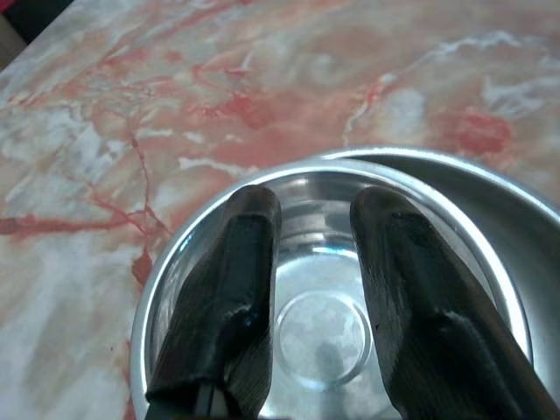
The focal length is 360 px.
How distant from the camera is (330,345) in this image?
14.7 cm

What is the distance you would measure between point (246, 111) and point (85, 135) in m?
0.153

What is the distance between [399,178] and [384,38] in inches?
8.23

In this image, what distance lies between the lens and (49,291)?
9.00 inches

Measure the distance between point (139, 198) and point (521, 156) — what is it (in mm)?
253

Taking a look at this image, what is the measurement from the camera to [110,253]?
236mm

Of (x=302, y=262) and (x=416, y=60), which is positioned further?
(x=416, y=60)

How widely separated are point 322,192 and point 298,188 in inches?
0.44

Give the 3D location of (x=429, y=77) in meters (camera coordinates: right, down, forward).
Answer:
(0.116, -0.098, 0.263)

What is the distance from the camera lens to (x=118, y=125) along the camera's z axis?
31.8 cm

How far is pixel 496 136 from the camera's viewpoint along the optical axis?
0.714 feet

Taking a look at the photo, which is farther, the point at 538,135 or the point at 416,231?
the point at 538,135

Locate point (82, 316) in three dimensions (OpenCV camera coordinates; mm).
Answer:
(-116, 66, 212)

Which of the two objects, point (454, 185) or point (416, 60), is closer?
point (454, 185)

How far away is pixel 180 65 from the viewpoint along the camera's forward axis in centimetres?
35.6

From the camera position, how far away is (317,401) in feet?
0.461

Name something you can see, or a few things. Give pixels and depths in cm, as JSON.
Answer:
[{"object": "wider steel bowl", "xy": [489, 198], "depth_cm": 16.1}]

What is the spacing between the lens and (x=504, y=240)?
0.155 metres
